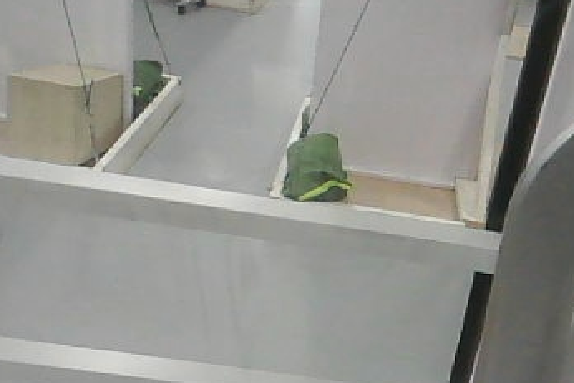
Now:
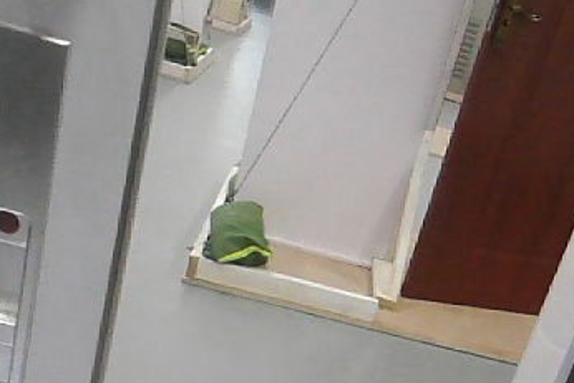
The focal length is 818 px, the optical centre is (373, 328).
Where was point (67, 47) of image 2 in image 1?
moved
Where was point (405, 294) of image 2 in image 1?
[492, 213]
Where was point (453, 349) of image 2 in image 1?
hidden
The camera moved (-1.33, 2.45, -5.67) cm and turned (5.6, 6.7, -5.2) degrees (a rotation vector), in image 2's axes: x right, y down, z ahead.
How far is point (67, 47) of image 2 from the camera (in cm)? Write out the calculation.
In image 1: it moved, so can't triangulate
Estimated depth ≈ 26.0 cm
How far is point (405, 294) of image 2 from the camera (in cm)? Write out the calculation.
In image 1: (492, 213)
Lens distortion: small
Without the rotation = (492, 213) rotated by (-5.6, -6.7, 5.2) degrees = (401, 301)
Disparity in y = 301 - 294 = 7 px, too small to triangulate
Estimated depth ≈ 296.7 cm
